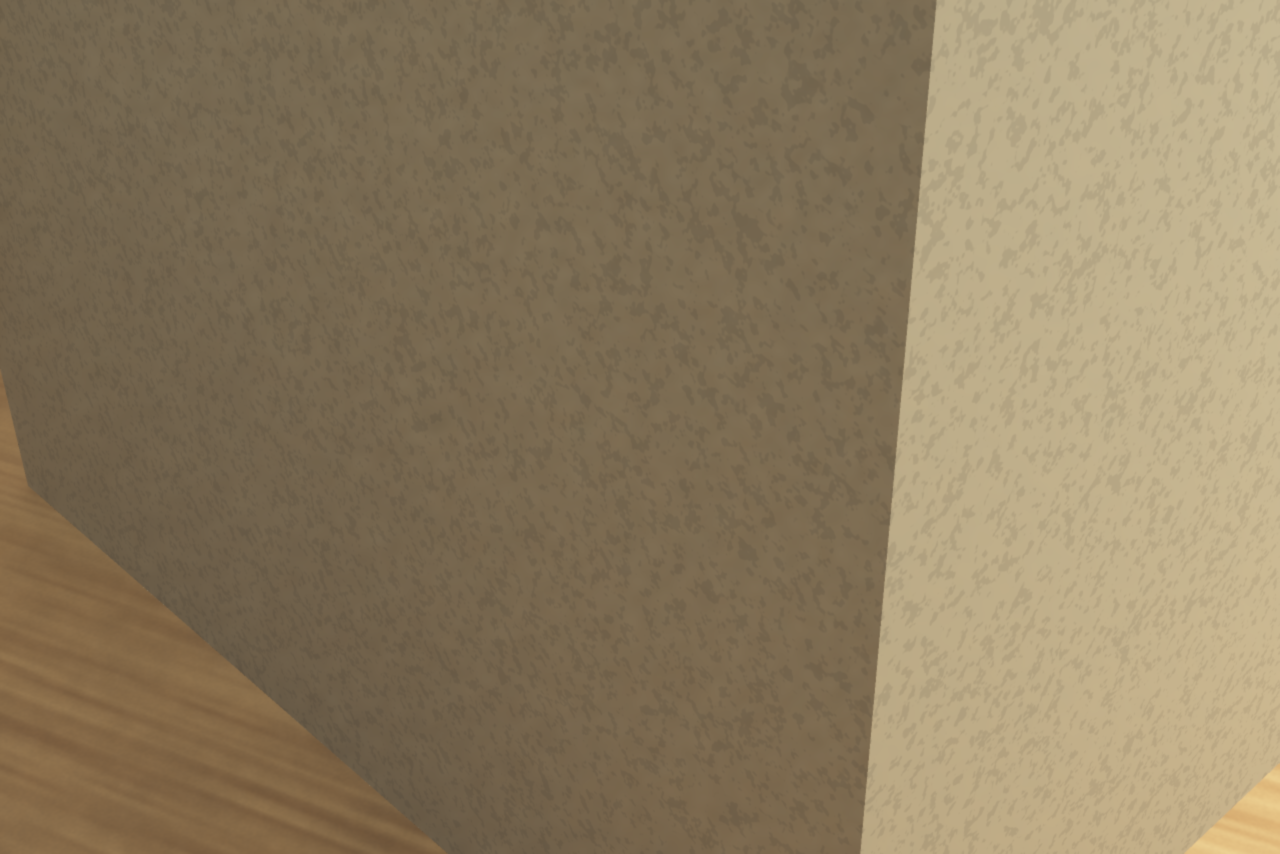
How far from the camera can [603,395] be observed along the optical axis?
0.22 metres

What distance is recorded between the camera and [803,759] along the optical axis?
217 mm

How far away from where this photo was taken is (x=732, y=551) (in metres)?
0.21

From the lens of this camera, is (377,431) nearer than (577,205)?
No

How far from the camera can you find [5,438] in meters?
0.43

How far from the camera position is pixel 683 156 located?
19.1 cm

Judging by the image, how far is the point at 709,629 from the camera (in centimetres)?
22.2

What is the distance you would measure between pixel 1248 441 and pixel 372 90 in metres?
0.14

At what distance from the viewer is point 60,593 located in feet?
1.24

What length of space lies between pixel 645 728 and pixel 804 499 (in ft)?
0.20

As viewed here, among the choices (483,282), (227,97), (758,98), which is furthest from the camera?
(227,97)

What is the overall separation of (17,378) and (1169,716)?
0.863 ft

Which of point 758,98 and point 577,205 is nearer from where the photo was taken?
point 758,98

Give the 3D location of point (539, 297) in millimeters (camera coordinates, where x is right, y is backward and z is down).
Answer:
(-13, -222, -17)

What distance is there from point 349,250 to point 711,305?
79 millimetres

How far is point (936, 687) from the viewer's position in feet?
0.70

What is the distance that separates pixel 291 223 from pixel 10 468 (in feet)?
0.63

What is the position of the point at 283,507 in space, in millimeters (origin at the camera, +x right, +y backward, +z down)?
(-65, -307, 15)

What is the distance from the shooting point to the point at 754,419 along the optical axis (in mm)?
199

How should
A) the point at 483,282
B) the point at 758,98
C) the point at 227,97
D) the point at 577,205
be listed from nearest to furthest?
the point at 758,98, the point at 577,205, the point at 483,282, the point at 227,97

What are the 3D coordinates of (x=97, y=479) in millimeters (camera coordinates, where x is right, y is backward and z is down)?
(-120, -375, 12)

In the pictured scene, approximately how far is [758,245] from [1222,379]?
86mm
